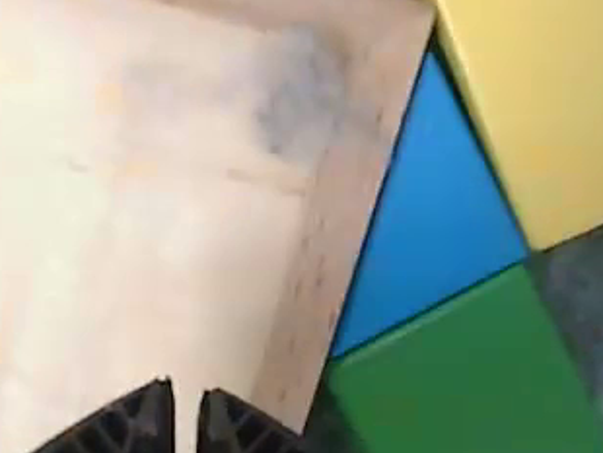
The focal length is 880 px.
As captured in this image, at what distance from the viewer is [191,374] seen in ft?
0.475

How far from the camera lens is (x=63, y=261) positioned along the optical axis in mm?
139

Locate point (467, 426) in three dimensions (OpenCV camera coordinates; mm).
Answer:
(27, 33, 147)

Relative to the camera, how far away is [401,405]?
0.477 ft

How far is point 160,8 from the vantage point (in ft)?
0.438

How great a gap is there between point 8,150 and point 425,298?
2.74 inches

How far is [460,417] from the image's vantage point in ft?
0.482

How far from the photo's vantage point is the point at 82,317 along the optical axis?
5.55 inches

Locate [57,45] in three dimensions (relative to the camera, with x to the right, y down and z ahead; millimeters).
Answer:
(-37, -28, 133)

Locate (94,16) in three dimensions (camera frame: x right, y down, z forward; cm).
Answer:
(-3.1, -3.2, 13.2)

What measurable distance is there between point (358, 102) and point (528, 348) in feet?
0.159

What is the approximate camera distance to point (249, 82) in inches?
5.34

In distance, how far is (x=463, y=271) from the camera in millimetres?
143

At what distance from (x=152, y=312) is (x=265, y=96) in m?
0.039

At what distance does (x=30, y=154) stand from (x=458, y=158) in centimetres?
6.6

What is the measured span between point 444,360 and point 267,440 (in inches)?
1.70

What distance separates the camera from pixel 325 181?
134 millimetres

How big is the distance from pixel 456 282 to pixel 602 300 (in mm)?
27
